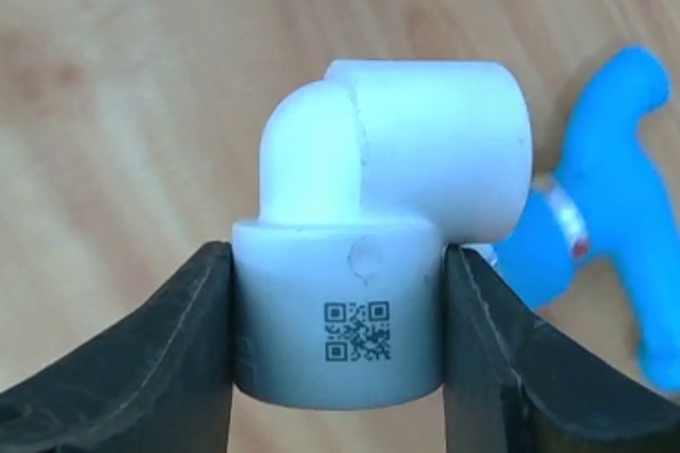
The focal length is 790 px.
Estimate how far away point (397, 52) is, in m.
0.23
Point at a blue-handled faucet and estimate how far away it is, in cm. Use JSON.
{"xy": [598, 207], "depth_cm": 21.6}
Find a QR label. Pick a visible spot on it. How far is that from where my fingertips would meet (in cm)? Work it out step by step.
Where the fingertips would meet: pixel (304, 266), depth ≈ 14.9 cm
QR label: pixel (357, 322), depth ≈ 12.3 cm
Forward = object depth - fingertip depth = 12.3 - 14.9 = -2.6 cm
Right of the fingertips ≈ 0.9 cm
Down from the fingertips ≈ 0.6 cm
Straight-line distance = sqrt(forward^2 + right^2 + down^2) = sqrt((-2.6)^2 + 0.9^2 + 0.6^2) = 2.8 cm
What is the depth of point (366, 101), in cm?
12.9
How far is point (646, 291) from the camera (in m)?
0.23
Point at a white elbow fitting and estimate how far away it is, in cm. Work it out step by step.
Position in the image: (393, 158)
Edges: (382, 61), (382, 406)
Apparent size = 406 - 61 = 345 px
True size ≈ 5.8 cm
Distance from the camera = focal length * true size / apparent size = 790 * 5.8 / 345 = 13.3 cm
